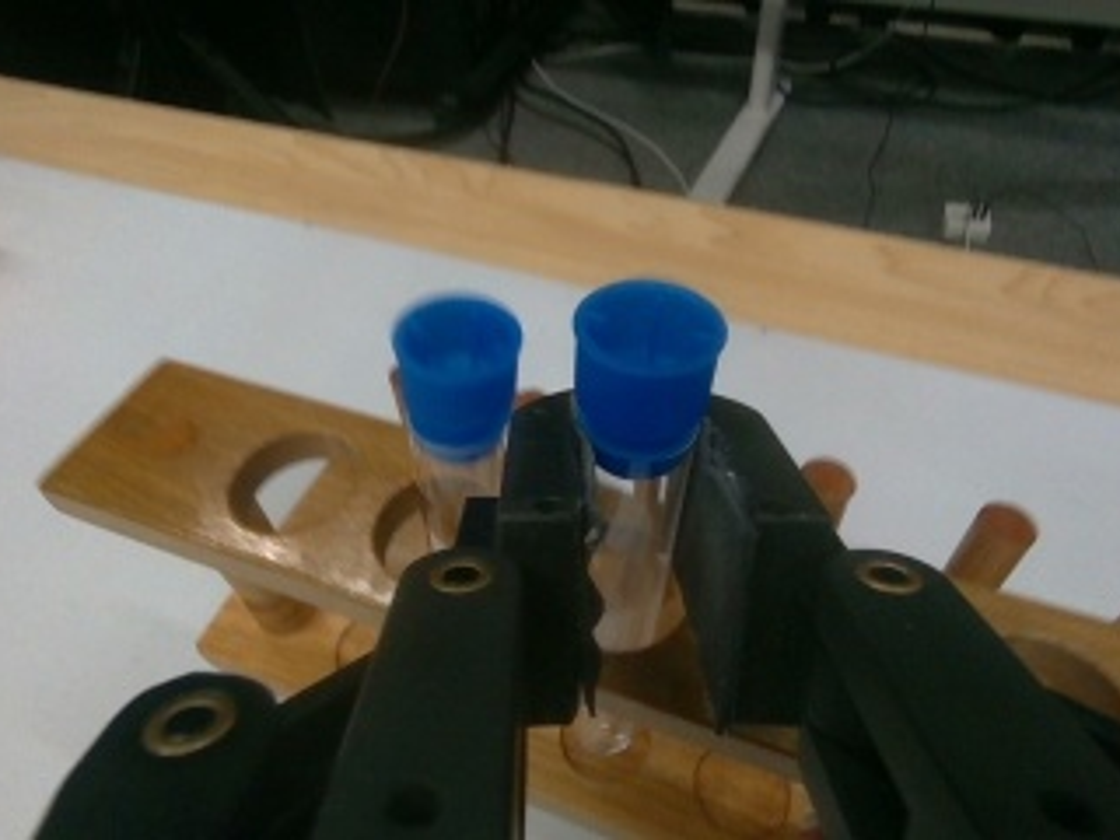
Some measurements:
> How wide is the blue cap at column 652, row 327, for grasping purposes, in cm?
1.3 cm
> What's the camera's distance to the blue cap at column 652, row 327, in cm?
7.4 cm
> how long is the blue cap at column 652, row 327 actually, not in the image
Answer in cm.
1.9 cm
